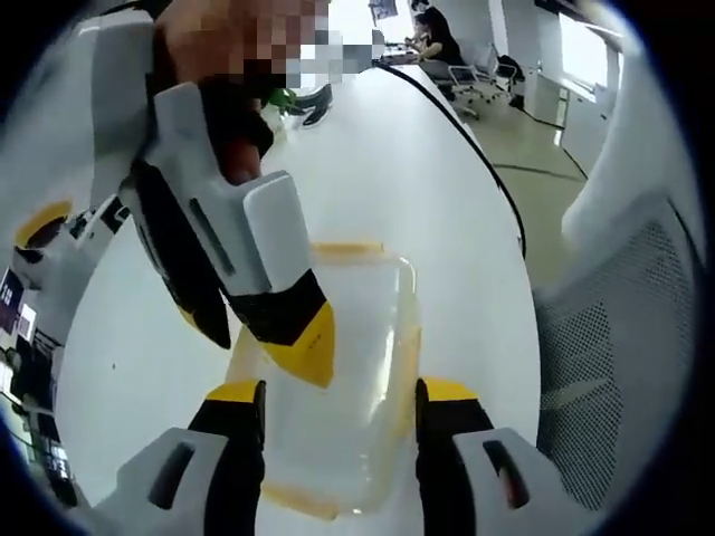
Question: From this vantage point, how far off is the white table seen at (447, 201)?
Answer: 11.2 inches

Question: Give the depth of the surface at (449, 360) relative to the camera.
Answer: 7.2 inches

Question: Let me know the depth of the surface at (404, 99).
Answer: 21.6 inches

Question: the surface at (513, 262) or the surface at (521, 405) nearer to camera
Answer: the surface at (521, 405)

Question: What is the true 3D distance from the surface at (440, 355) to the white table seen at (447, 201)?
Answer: 7.8 inches

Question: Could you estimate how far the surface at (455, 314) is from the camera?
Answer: 8.0 inches

